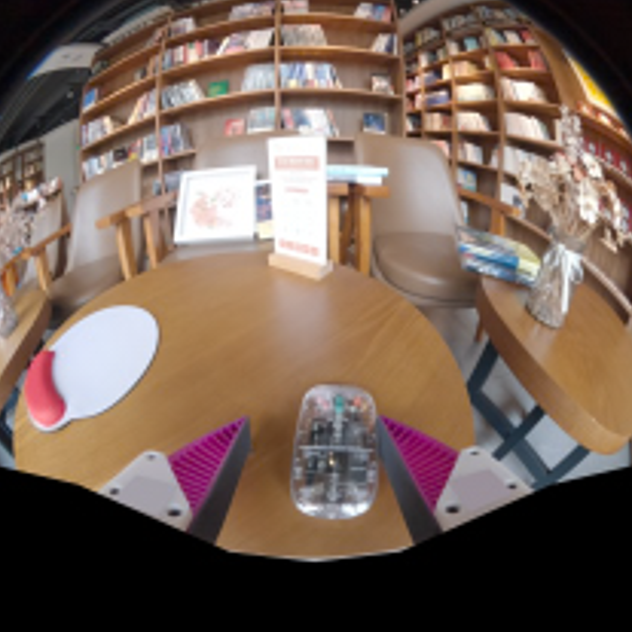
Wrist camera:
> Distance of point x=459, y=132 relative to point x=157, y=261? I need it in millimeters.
3033 millimeters.
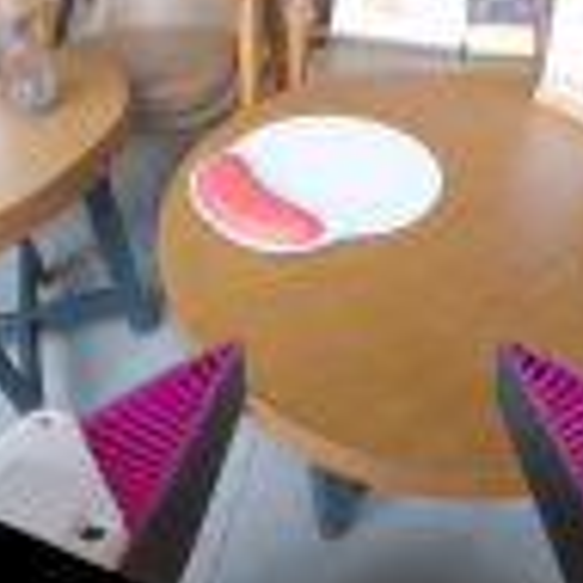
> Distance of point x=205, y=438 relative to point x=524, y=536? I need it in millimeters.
824 millimeters.
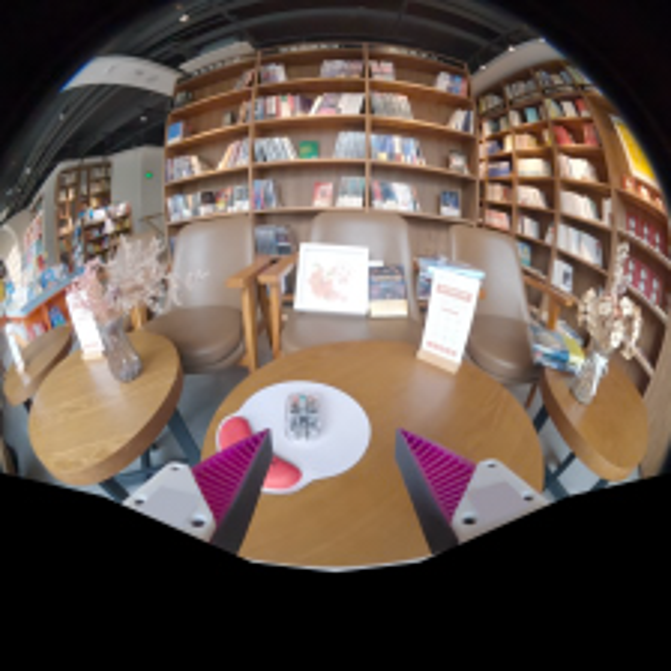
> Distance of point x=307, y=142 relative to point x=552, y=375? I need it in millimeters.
2252 millimeters.
